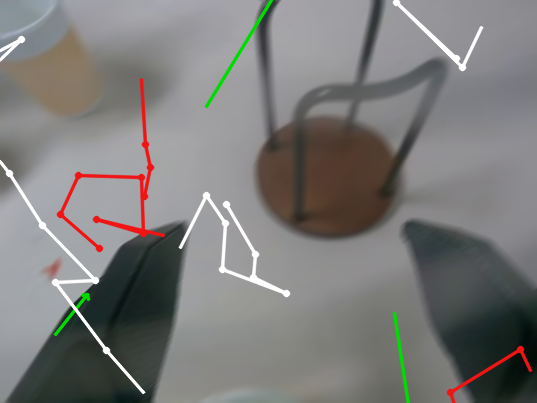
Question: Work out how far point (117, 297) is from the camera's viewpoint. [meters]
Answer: 0.061 m

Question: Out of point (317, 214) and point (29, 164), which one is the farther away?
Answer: point (29, 164)

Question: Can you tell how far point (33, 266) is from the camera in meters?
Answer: 0.227 m

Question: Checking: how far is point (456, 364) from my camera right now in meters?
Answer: 0.076 m

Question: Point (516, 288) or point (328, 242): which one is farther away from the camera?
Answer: point (328, 242)

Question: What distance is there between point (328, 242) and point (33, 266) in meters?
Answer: 0.205 m

